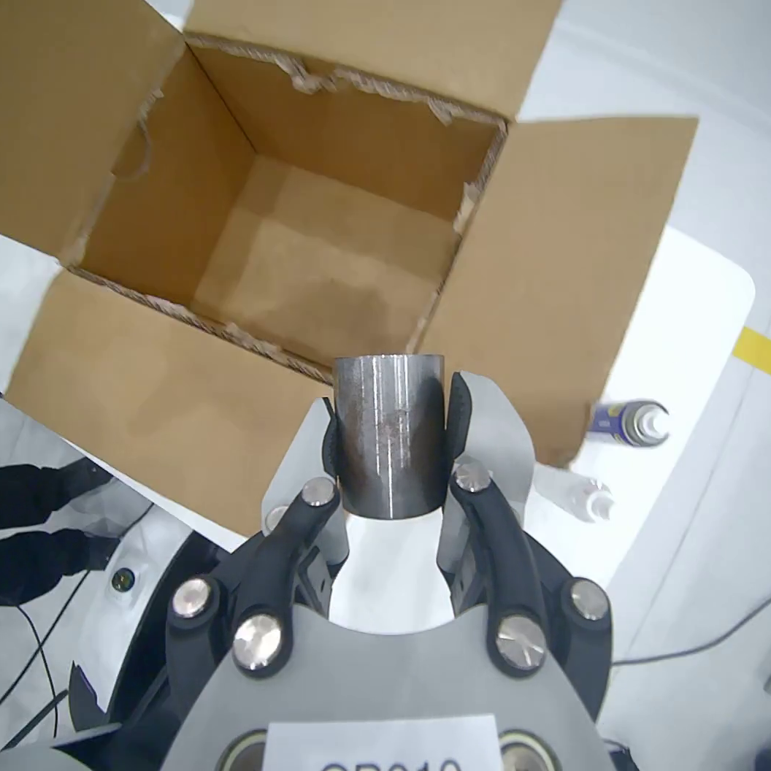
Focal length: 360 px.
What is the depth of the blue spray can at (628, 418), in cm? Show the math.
Physical span ≈ 4.1 cm
Edge pixels: (628, 401), (628, 446)
Apparent span = 446 − 401 = 45 px
Depth = focal length × physical span ÷ apparent span = 360 × 4.1 ÷ 45 = 32.8 cm
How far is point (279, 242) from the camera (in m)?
0.427
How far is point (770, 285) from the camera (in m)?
0.988
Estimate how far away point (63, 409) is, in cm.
25.6
